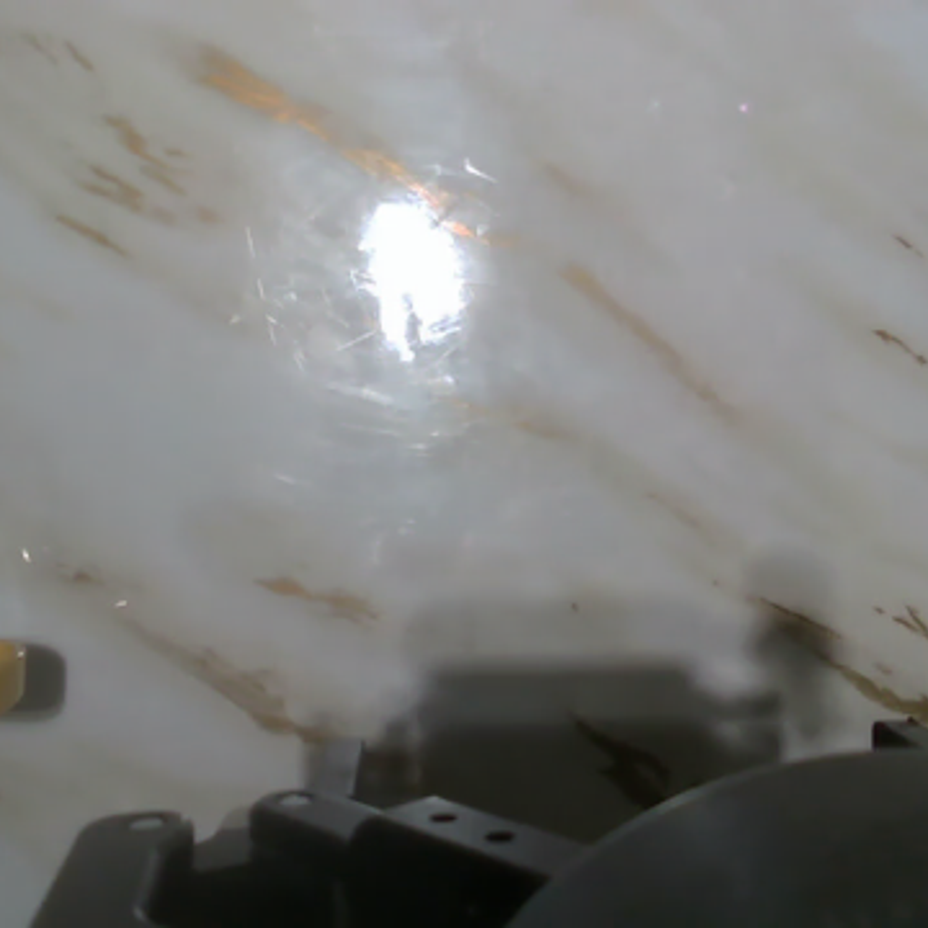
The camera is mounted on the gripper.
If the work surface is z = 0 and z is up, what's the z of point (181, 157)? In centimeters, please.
about 0.0 cm

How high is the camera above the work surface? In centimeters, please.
about 42.5 cm

